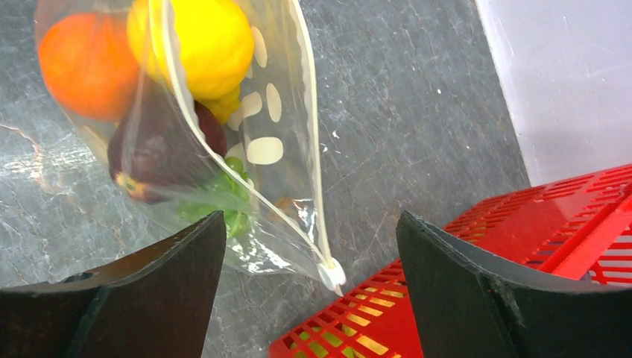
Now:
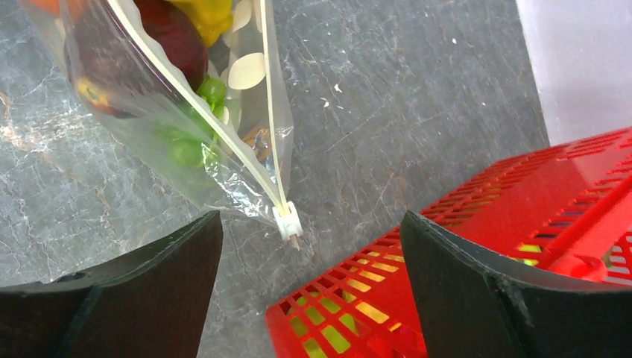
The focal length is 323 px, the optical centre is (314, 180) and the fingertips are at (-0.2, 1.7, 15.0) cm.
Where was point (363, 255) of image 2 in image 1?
[361, 291]
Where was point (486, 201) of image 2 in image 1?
[473, 239]
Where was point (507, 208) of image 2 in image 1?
[494, 244]
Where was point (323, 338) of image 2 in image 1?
out of view
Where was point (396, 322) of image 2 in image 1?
[396, 354]
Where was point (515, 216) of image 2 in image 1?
[501, 251]
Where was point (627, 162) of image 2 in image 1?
[599, 198]
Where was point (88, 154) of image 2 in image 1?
[108, 196]
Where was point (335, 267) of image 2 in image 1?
[334, 302]
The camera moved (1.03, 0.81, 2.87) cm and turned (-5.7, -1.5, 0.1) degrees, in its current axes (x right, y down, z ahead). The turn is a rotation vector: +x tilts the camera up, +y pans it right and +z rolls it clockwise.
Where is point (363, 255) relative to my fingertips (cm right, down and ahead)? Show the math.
In image 1: (361, 291)
Lens distortion: small
Without the rotation = (361, 291) rotated by (5.7, 1.5, -0.1) degrees = (368, 256)
Parallax in x = 368 - 363 = 5 px, too small to triangulate
Depth by eye ~ 33.6 cm
Right of the camera = (x - centre x) * depth / focal length = (363 - 314) * 33.6 / 323 = 5.1 cm
Down from the camera = (y - centre y) * depth / focal length = (255 - 180) * 33.6 / 323 = 7.8 cm
Offset = (right, down, depth) - fingertips = (5.1, 7.8, 33.6) - (-0.2, 1.7, 15.0) = (5.3, 6.1, 18.6) cm
Between the fingers? no
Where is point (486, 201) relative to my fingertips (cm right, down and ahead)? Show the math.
In image 1: (473, 239)
Lens distortion: small
Without the rotation = (473, 239) rotated by (5.7, 1.5, -0.1) degrees = (482, 207)
Parallax in y = 207 - 201 = 6 px, too small to triangulate
Depth by eye ~ 31.4 cm
Right of the camera = (x - centre x) * depth / focal length = (486 - 314) * 31.4 / 323 = 16.7 cm
Down from the camera = (y - centre y) * depth / focal length = (201 - 180) * 31.4 / 323 = 2.0 cm
Offset = (right, down, depth) - fingertips = (16.7, 2.0, 31.4) - (-0.2, 1.7, 15.0) = (16.9, 0.3, 16.4) cm
Between the fingers? no
